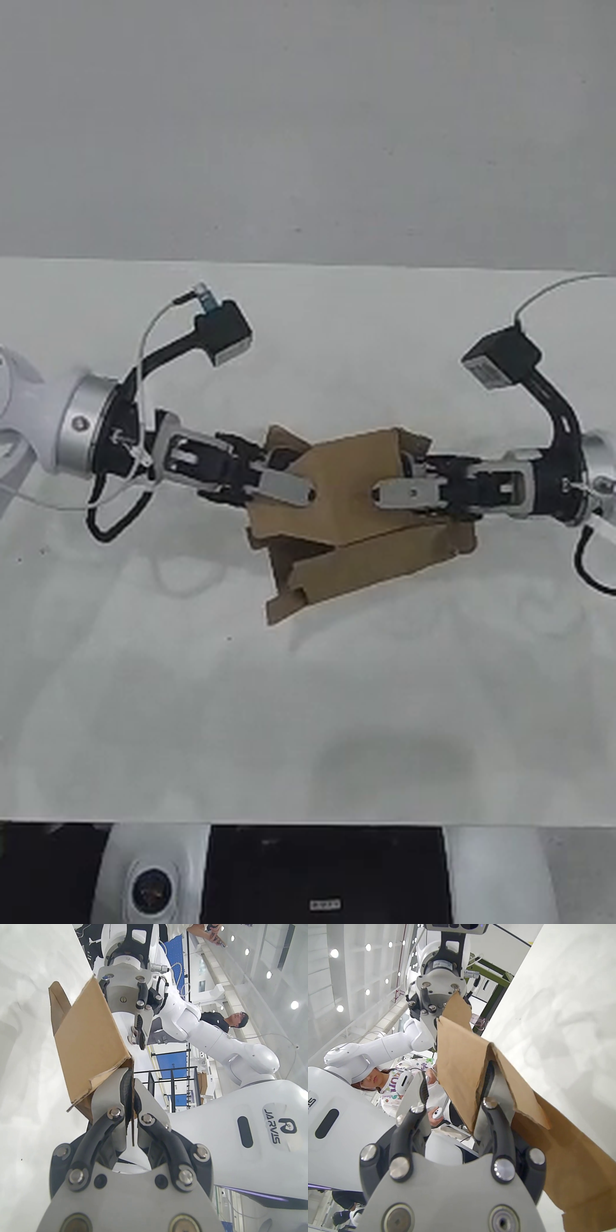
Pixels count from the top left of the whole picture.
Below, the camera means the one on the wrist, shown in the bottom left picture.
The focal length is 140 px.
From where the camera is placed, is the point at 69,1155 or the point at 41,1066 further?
the point at 41,1066

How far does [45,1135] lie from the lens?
0.248 metres

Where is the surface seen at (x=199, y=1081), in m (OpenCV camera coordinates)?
(0.617, 0.052, 2.067)

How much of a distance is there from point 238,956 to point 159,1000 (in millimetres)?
6668

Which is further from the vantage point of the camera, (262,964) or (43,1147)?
(262,964)

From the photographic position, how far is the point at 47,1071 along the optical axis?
0.875ft

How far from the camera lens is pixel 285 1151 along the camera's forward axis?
28.4cm

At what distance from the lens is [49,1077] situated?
27.0cm

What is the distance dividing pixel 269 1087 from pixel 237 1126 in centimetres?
13.0

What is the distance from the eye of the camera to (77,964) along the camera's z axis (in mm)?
384

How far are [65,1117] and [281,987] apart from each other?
5.167 meters

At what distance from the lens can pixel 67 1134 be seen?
309 mm

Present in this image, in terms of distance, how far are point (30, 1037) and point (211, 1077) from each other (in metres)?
2.074

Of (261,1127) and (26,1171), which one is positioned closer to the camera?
(26,1171)

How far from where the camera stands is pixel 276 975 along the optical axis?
11.955ft

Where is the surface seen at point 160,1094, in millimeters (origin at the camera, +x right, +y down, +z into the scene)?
(162, 446, 3986)

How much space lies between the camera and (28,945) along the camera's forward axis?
8.88 inches

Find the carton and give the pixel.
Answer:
[87,1046]
